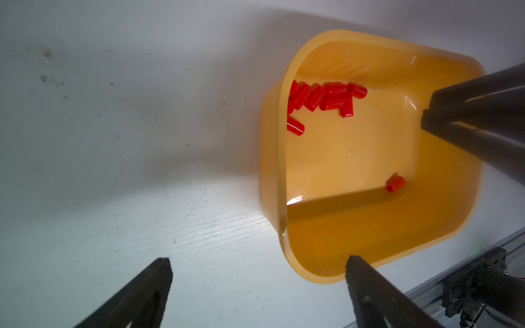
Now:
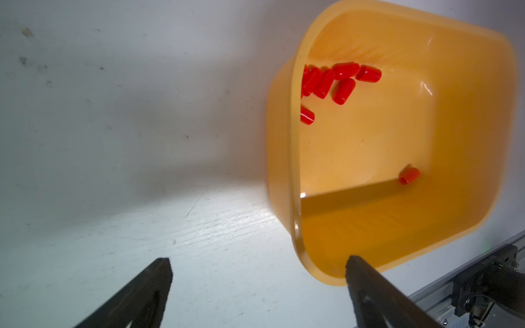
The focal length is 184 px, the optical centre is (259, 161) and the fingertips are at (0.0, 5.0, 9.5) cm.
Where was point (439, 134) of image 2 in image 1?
[423, 145]
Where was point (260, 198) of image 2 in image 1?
[254, 201]
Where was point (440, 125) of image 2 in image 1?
[424, 137]
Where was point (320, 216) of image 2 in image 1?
[310, 220]
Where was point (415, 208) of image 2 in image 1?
[400, 213]
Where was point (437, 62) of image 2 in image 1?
[417, 81]
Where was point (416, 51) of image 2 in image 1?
[397, 72]
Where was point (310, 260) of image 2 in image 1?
[296, 256]
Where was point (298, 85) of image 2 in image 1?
[285, 100]
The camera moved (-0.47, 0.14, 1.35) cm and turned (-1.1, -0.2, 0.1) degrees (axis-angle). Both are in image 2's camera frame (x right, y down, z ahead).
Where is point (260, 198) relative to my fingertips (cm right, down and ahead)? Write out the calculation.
In image 1: (254, 201)
Lens distortion: small
With the camera's turn undone = (254, 201) rotated by (1.1, 0.2, -0.1) degrees = (255, 197)
Disparity in x = 255 - 260 = -5 px, too small to triangulate
Estimated depth: about 16.5 cm
Right of the camera: about 0.0 cm
Down from the camera: about 3.1 cm
From the fingertips = (right, down, depth) - fingertips = (0.0, 3.1, 16.5) - (0.0, 5.0, 9.5) = (0.0, -1.9, 7.0) cm
Between the fingers? no
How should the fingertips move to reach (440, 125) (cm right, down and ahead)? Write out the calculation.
In image 1: (424, 137)
Lens distortion: small, but non-square pixels can throw off triangulation
Estimated depth: about 21.9 cm
Right of the camera: about 21.6 cm
Down from the camera: about -4.1 cm
From the fingertips = (right, down, depth) - fingertips = (21.6, -4.1, 21.9) - (0.0, 5.0, 9.5) = (21.6, -9.1, 12.4) cm
Between the fingers? no
